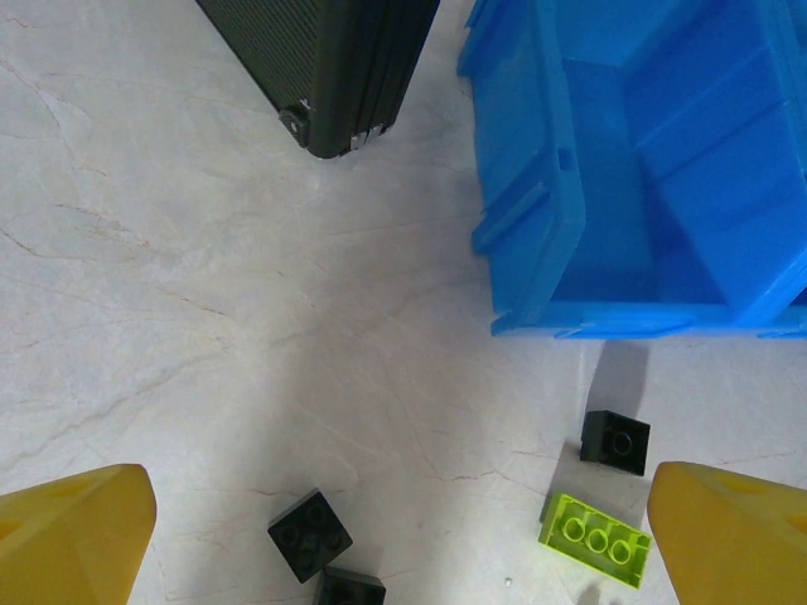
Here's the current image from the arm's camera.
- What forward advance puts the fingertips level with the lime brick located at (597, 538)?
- 5.1 inches
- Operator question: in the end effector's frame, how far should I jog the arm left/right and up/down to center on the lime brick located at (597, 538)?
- right: 4.6 inches, down: 7.0 inches
